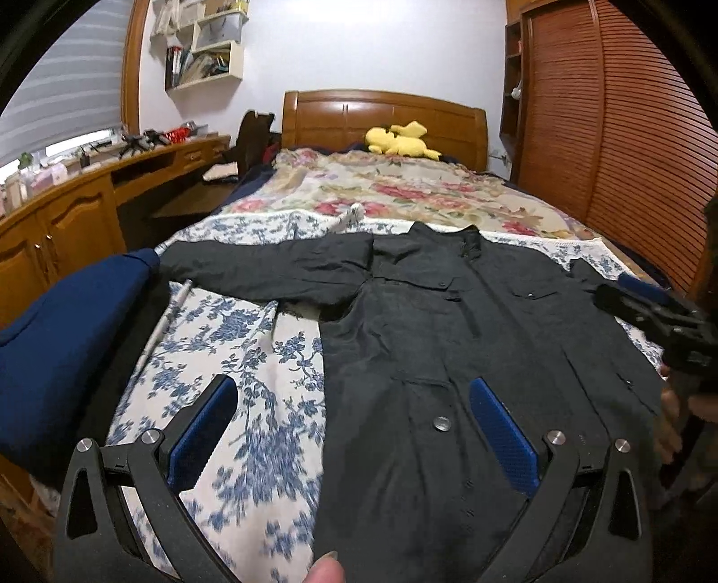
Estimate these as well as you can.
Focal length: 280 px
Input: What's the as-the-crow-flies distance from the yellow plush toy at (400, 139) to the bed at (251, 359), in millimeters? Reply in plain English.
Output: About 1637 millimetres apart.
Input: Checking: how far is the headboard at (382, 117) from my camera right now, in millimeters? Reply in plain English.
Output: The headboard at (382, 117) sits about 1503 millimetres away.
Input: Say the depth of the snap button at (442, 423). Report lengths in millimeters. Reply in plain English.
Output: Estimated at 201 millimetres.
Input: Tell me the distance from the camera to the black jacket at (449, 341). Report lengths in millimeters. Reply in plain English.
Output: 299 millimetres, roughly.
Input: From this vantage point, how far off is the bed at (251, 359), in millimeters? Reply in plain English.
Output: It's roughly 252 millimetres from the lens.
